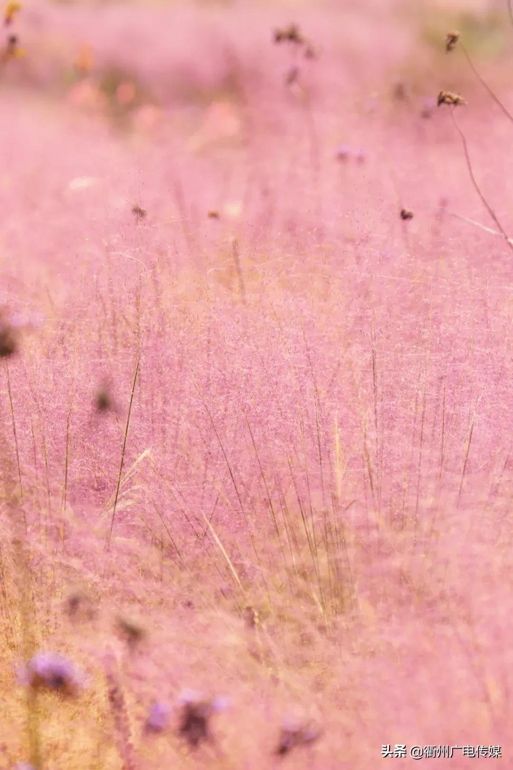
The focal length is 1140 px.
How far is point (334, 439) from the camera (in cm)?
103.2
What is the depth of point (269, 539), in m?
1.005
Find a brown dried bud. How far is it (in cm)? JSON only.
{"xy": [296, 737], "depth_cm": 82.0}
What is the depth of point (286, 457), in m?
1.036
